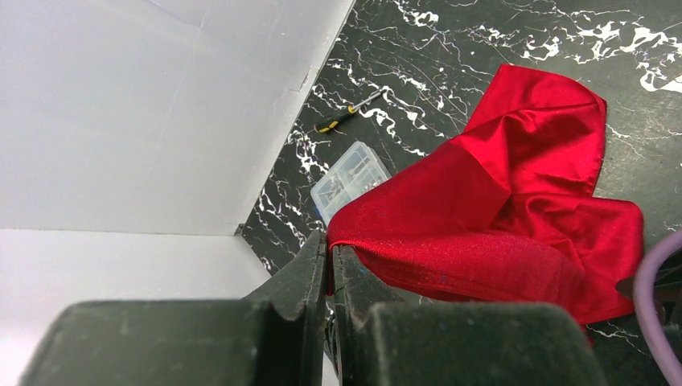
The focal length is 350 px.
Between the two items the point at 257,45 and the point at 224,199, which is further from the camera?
the point at 224,199

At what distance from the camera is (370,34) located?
629 mm

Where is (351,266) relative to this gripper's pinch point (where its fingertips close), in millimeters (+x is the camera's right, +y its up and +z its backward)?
(7, -3, 48)

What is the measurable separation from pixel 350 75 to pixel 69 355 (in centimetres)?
66.5

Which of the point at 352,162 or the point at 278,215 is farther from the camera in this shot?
the point at 278,215

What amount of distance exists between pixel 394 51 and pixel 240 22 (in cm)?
27.0

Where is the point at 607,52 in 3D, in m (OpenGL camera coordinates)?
(0.309, 0.163, -0.388)

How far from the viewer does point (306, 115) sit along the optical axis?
0.72 m

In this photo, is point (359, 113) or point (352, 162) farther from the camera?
point (359, 113)

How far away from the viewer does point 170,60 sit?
0.57m

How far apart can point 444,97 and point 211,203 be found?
1.707ft

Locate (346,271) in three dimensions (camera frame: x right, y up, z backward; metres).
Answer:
(0.003, -0.021, -0.098)

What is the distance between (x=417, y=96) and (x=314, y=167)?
0.794 ft

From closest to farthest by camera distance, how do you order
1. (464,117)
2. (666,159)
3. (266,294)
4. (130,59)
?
(266,294), (666,159), (464,117), (130,59)

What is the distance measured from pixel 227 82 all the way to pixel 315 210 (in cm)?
28.8

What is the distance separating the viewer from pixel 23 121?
0.49m

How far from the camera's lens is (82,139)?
0.55 meters

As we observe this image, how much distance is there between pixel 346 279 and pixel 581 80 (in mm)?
451

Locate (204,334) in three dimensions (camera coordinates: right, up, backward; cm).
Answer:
(-1.2, -1.3, -3.2)

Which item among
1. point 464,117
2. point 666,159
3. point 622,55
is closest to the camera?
point 666,159

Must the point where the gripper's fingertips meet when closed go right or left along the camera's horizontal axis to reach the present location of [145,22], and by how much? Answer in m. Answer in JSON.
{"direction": "left", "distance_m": 0.284}

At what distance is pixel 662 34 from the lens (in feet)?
1.18

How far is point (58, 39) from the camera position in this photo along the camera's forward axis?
1.543 feet

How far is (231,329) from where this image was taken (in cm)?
3.2

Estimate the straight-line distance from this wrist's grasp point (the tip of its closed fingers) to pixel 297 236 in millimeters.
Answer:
551

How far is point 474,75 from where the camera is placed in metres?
0.49

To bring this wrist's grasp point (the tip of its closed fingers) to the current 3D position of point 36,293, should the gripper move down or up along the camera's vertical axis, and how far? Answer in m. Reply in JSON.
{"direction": "down", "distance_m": 0.114}
